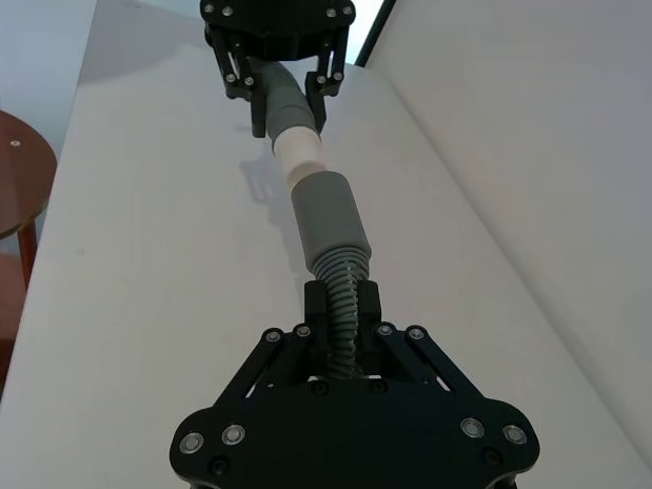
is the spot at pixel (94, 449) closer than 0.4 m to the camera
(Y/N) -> Y
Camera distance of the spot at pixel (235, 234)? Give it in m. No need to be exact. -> 0.40 m
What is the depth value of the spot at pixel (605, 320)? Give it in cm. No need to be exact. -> 44 cm
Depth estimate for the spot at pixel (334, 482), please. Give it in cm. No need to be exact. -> 9 cm
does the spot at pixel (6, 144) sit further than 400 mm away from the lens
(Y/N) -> Y
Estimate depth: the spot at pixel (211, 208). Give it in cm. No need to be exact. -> 41 cm
